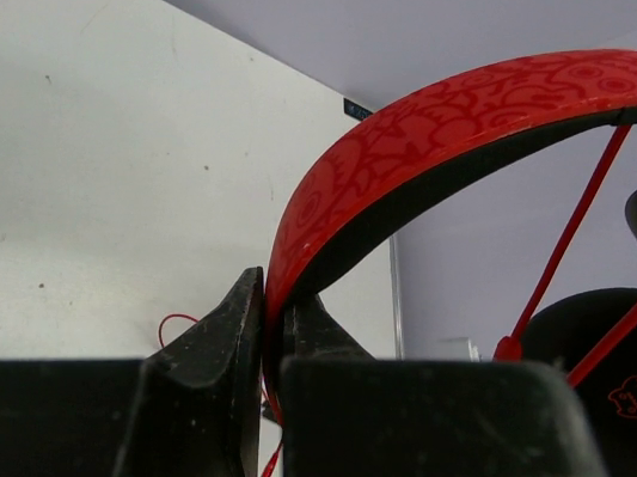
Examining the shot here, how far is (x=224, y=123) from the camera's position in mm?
643

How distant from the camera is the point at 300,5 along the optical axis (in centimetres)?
63.6

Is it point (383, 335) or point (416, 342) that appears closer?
point (383, 335)

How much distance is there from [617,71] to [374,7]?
630mm

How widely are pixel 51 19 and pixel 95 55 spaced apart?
0.179ft

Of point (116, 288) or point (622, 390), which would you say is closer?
point (622, 390)

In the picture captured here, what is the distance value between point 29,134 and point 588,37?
782mm

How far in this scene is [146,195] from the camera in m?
0.544

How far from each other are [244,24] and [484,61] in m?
0.396

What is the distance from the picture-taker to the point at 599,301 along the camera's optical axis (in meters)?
0.169

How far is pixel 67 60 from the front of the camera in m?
0.502

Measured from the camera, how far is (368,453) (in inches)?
1.23

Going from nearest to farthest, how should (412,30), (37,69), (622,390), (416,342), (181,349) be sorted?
(181,349), (622,390), (37,69), (412,30), (416,342)

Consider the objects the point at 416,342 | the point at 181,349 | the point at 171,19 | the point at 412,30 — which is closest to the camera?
the point at 181,349

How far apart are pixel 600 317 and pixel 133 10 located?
0.610 meters

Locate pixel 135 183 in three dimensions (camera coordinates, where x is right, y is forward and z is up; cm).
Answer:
(-21.3, 53.6, 6.4)

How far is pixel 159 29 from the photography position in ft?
1.948

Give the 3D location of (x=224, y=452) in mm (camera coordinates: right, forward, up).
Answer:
(-13, 64, -29)

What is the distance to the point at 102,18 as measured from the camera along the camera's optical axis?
0.538 meters

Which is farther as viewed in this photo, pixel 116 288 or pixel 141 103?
pixel 141 103

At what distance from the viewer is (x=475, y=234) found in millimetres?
832

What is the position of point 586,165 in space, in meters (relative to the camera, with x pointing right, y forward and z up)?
(0.407, 0.726, 0.111)

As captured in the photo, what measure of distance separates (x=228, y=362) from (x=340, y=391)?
0.047 metres
